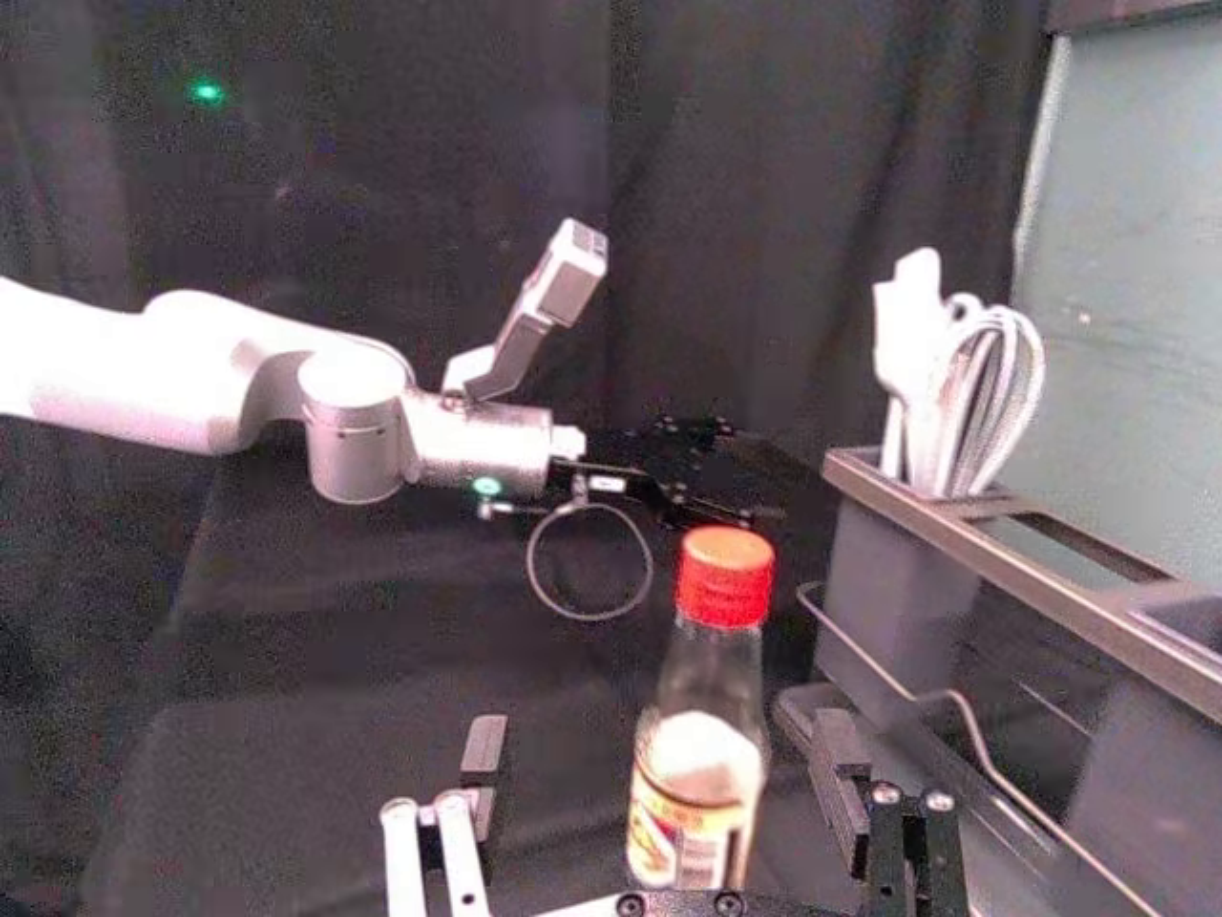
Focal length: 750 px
### I'd like to know the width of the red cap. No need to be exact. Spell it out.
Three centimetres

### How far is the bottle from where the picture was taken? No need to be exact. Spell it out.
Twenty-four centimetres

### Work out how far the red cap is from the camera's viewpoint. No need to be exact. Spell it out.
Twenty-three centimetres

